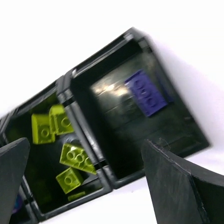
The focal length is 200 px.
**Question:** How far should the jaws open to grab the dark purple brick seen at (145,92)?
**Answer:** approximately 3.6 centimetres

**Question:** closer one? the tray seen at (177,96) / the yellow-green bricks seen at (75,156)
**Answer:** the tray

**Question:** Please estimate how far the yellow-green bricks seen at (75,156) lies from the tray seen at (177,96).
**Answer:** approximately 17.6 centimetres

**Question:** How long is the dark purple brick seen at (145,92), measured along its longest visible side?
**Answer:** approximately 6.4 centimetres

